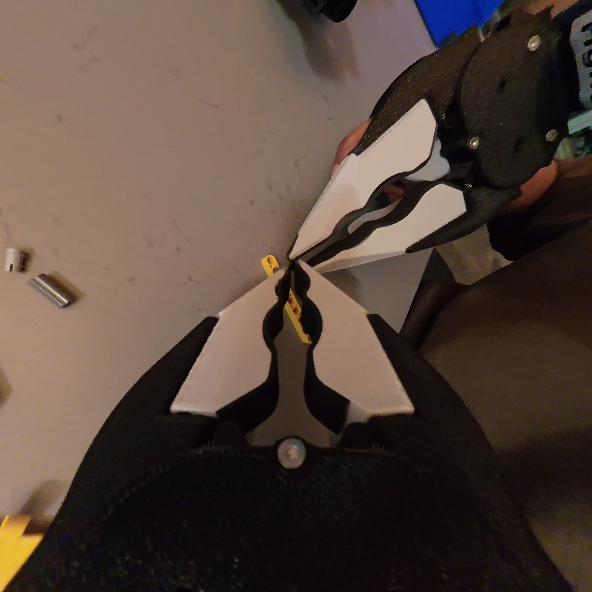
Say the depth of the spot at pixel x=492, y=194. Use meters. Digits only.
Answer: 0.142
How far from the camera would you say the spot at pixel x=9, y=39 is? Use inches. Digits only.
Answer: 4.5
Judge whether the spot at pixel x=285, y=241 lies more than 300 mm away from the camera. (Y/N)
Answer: N.
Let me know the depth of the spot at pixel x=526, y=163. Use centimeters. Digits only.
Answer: 13.4
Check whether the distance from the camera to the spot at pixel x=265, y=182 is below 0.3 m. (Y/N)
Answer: Y.
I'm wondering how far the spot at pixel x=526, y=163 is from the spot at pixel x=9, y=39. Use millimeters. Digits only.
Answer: 261
